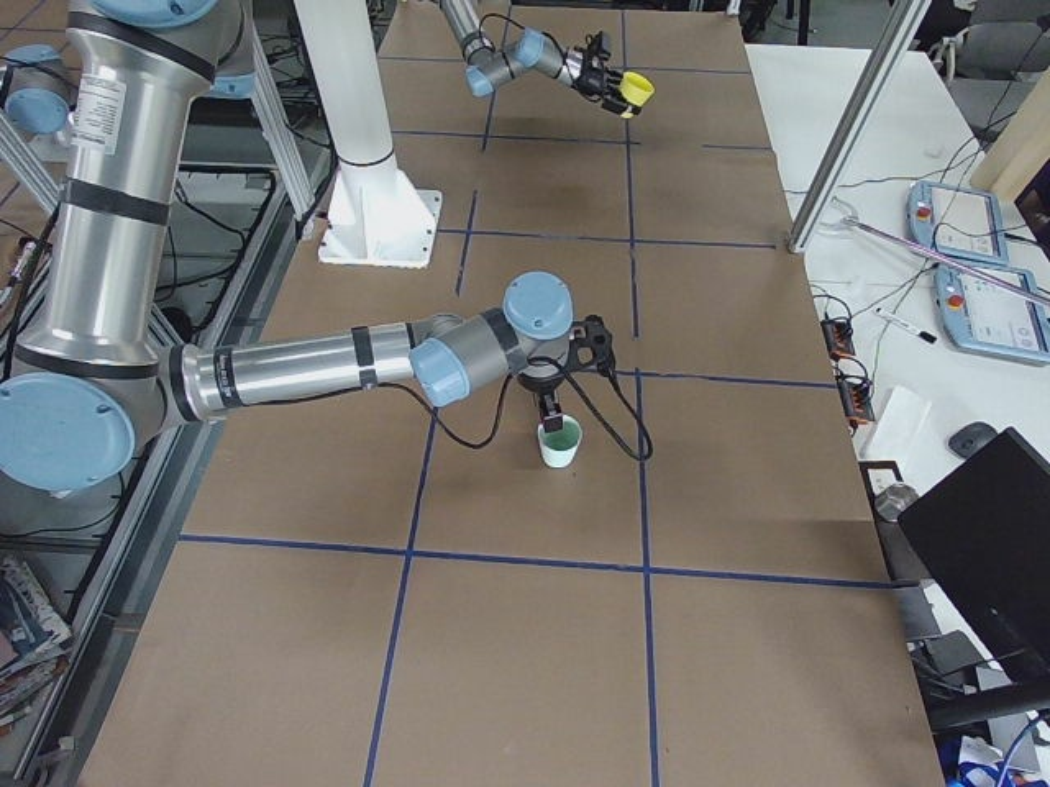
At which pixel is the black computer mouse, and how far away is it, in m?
(972, 436), 1.242 m
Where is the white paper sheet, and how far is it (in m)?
(898, 433), 1.262 m
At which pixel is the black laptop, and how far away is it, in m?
(983, 532), 0.826 m
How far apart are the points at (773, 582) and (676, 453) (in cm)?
27.1
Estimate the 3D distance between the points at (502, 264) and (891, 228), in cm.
108.2
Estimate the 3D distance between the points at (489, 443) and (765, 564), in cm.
52.2
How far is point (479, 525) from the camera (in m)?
1.050
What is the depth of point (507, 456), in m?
1.125
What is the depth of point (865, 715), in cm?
88.5
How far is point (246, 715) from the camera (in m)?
0.886
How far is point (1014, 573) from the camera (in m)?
0.795
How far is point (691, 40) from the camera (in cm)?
205.0
